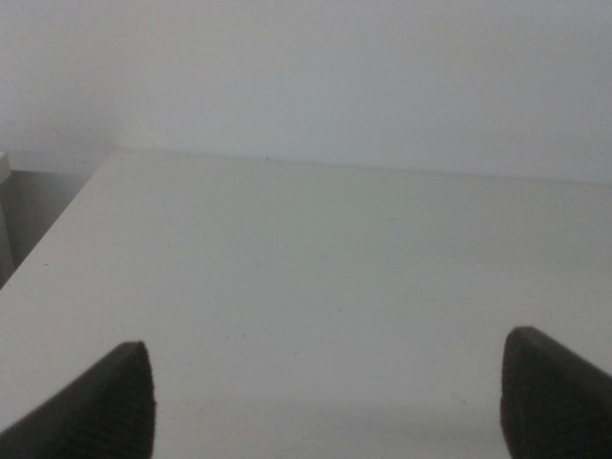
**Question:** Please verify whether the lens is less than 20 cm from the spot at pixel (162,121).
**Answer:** no

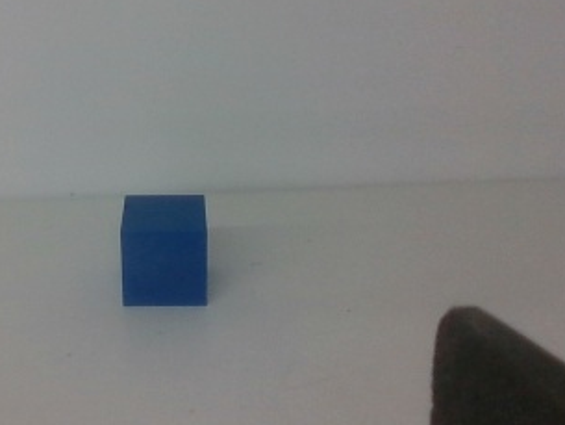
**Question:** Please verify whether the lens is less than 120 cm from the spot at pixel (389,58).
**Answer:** yes

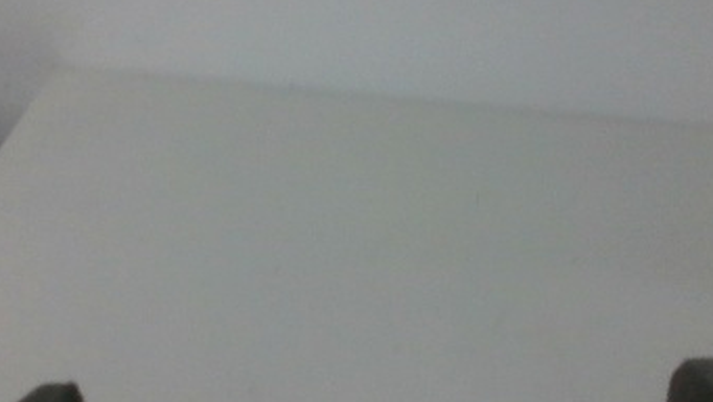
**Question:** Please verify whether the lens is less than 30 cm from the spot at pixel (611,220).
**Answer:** no

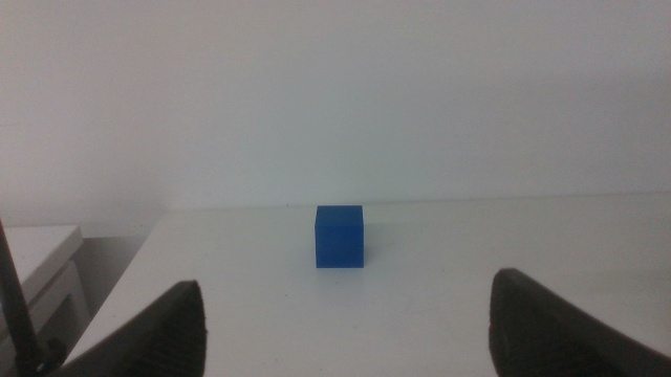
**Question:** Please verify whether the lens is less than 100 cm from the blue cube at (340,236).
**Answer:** yes

